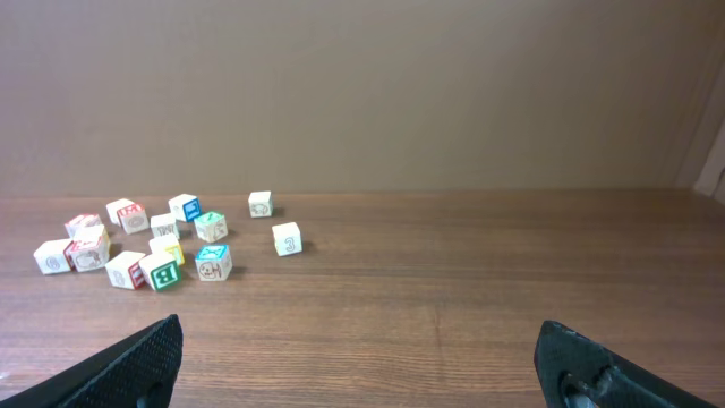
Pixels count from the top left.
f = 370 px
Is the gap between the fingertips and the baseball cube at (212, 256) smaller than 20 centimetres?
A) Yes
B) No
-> B)
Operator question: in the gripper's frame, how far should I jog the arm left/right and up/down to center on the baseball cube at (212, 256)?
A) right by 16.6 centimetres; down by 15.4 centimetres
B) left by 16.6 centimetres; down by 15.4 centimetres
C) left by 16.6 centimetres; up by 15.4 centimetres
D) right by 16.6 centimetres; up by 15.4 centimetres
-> B)
